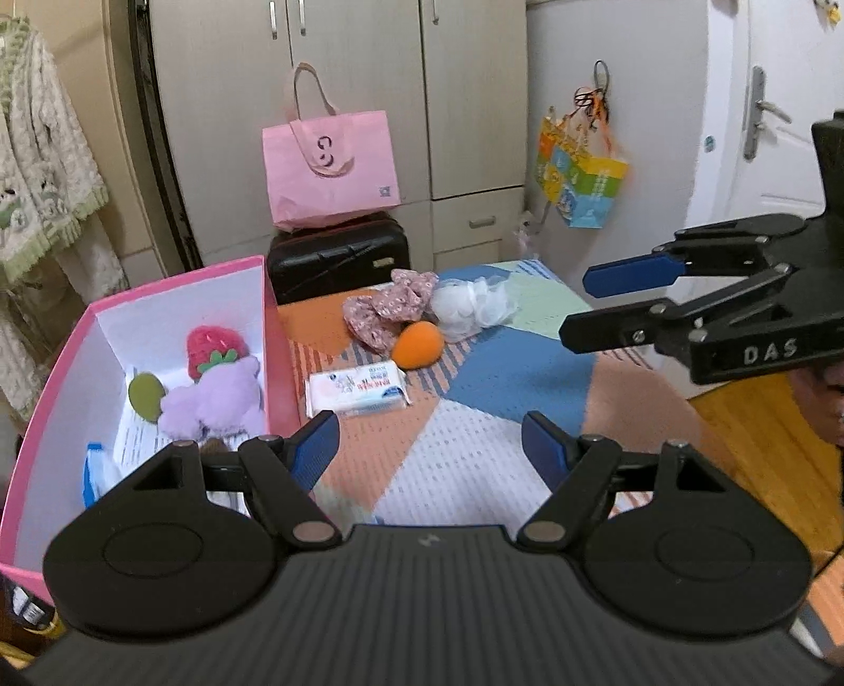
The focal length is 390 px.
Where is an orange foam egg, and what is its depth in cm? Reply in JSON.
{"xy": [420, 344], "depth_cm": 35.6}
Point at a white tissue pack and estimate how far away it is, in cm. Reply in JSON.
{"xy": [376, 387], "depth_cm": 32.6}
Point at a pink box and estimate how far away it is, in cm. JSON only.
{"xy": [130, 332], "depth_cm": 32.0}
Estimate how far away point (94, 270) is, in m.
0.839
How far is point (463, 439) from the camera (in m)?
0.305
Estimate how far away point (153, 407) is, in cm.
30.2
